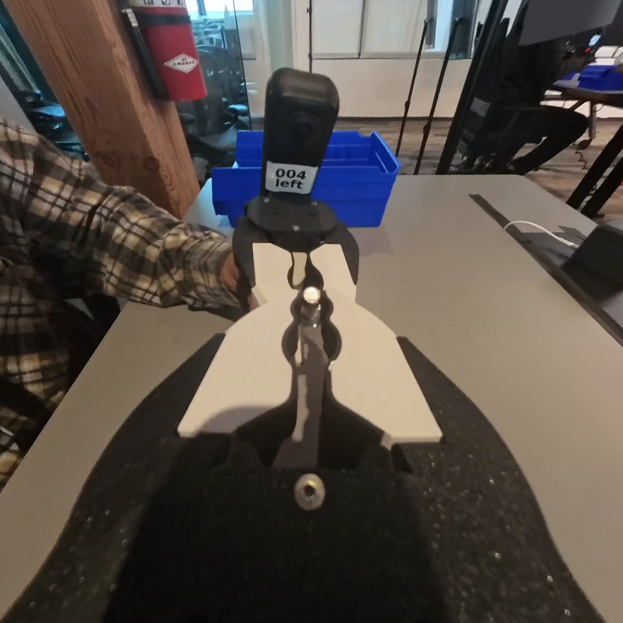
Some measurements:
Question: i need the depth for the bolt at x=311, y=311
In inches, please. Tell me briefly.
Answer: 5.6in from the camera.

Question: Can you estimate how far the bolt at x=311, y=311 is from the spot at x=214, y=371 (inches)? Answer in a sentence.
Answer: I'd say 2.8in.

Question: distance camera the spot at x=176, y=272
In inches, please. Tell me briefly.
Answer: 11.8in from the camera.

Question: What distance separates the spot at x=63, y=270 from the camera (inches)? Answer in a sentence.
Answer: That's 13.4in.

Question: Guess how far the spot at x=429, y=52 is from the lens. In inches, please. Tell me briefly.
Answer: 149.8in.

